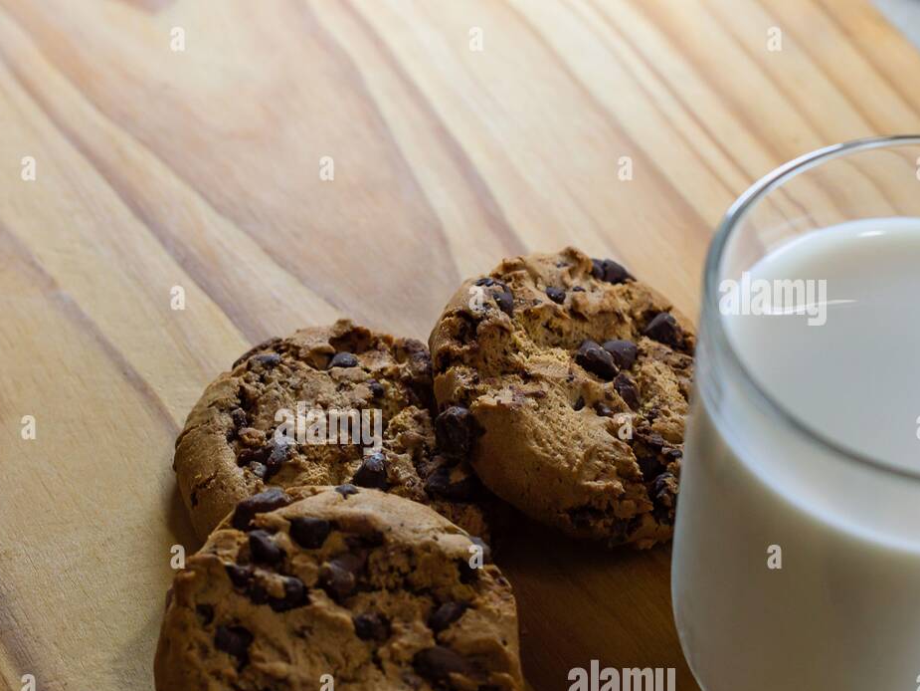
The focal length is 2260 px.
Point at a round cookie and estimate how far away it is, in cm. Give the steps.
Position in the image: (345, 630)
Opposite edges: (154, 677), (516, 628)
Span in pixels = √((516 - 154)² + (677 - 628)²) = 365 px
Real span ≈ 6.4 cm
Distance from the camera = focal length · real span / span in pixels = 2260 · 6.4 / 365 = 39.6 cm
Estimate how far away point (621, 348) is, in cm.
43.7
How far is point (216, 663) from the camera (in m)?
0.39
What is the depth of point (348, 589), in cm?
39.7
